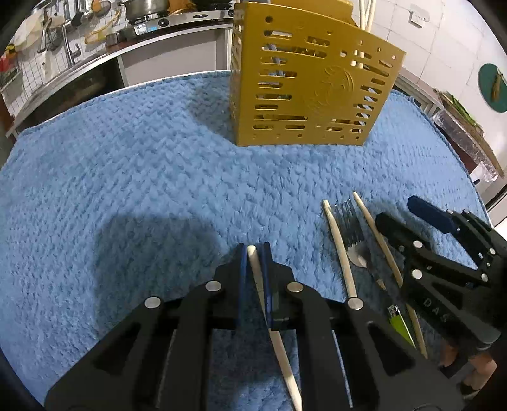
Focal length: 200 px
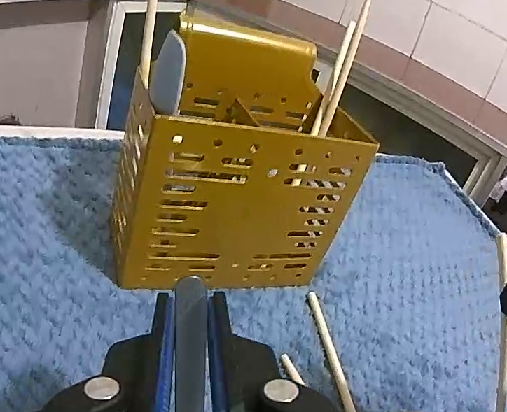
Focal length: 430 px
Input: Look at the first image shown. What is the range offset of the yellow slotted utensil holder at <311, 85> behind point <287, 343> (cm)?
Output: 3.6
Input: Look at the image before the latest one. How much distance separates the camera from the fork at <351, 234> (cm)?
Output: 14.1
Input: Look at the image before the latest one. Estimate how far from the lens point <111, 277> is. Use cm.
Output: 10.4
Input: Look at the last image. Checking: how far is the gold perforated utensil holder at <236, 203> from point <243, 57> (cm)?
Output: 10.3
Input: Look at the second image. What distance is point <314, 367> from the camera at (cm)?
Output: 28.0
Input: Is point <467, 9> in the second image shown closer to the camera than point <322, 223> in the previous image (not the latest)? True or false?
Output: False.
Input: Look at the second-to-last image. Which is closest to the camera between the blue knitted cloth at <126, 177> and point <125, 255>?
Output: point <125, 255>
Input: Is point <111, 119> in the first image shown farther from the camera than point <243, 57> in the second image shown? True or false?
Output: False.
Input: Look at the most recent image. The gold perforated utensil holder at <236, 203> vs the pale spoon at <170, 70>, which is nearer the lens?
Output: pale spoon
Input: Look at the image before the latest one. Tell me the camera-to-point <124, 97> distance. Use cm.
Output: 22.5
